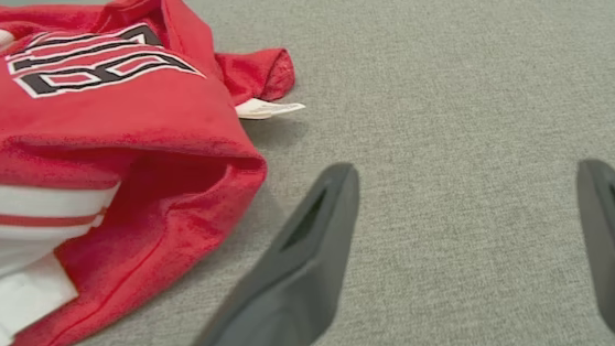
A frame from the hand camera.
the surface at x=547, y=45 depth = 31.5 cm.
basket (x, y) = Not in the image.
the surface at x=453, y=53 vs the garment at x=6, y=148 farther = The surface at x=453, y=53.
